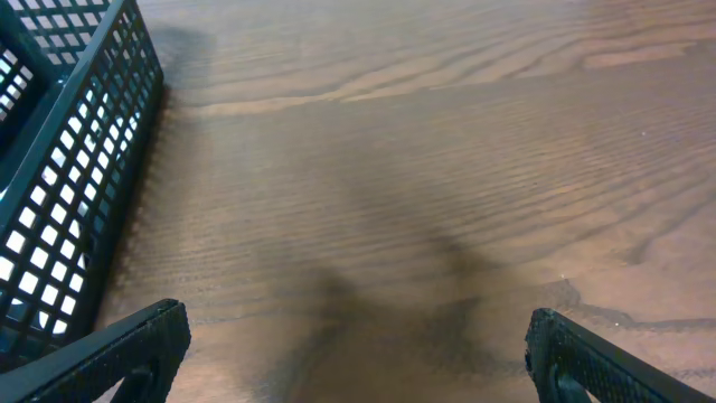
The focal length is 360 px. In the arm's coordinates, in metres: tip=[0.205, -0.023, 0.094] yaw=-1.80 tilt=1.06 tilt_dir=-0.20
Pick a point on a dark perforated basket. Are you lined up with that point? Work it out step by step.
Dark perforated basket: pixel (81, 72)
Going straight down, the gripper lands at: (366, 396)
Gap right in the image ≈ -0.160 m
Gap up in the image ≈ 0.152 m
Image right, in the arm's axes = (cos(yaw), sin(yaw)) = (cos(-1.80), sin(-1.80)) = (-0.227, -0.974)
Image up, in the arm's axes = (-sin(yaw), cos(yaw)) = (0.974, -0.227)
Move = gap right * image right + gap up * image up = -0.160 * (-0.227, -0.974) + 0.152 * (0.974, -0.227) = (0.184, 0.121) m
Goal = tip + move = (0.205, -0.023) + (0.184, 0.121) = (0.389, 0.098) m
Length of the move = sqrt(0.184^2 + 0.121^2) = 0.220 m
Lined up (within 0.02 m)? 0.220 >= 0.02, so no
